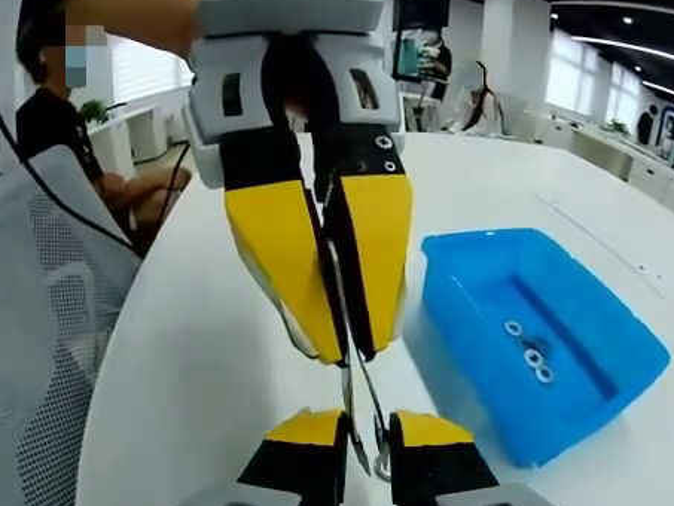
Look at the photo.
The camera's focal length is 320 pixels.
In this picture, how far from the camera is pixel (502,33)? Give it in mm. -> From the lens, pixel (502,33) is about 2966 mm away.
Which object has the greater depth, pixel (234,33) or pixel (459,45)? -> In terms of distance to the camera, between pixel (234,33) and pixel (459,45) the larger belongs to pixel (459,45).
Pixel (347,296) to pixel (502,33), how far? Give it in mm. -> The estimated distance from pixel (502,33) to pixel (347,296) is 4612 mm.
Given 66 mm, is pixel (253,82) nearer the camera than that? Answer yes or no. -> No.
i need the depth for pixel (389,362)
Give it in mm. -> From where the picture was taken, pixel (389,362) is about 189 mm away.
